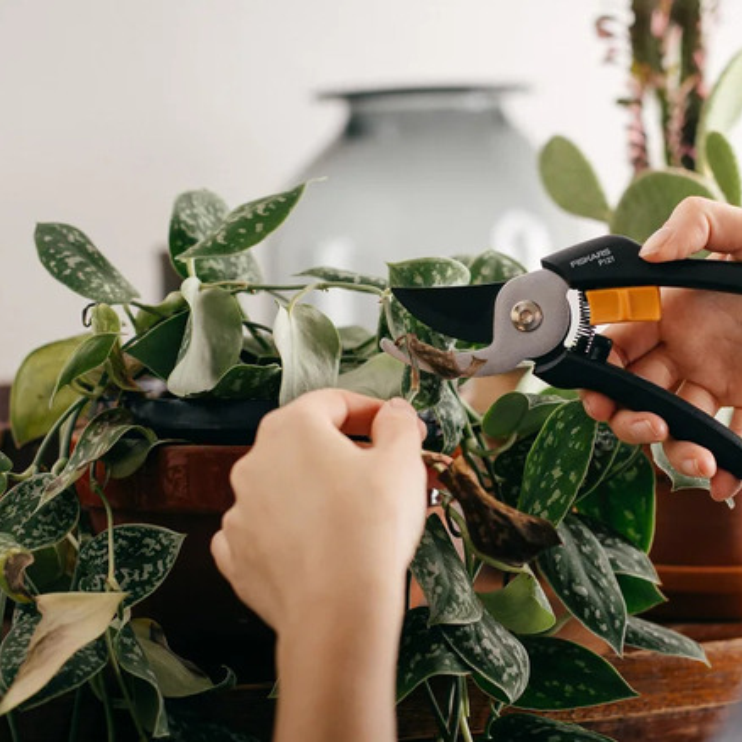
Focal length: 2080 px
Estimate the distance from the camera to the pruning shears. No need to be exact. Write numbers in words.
Nine hundred nine millimetres.
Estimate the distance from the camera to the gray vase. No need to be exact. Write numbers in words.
One thousand four hundred thirty-two millimetres.
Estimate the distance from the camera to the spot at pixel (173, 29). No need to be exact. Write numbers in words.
One thousand five hundred eighty-eight millimetres.
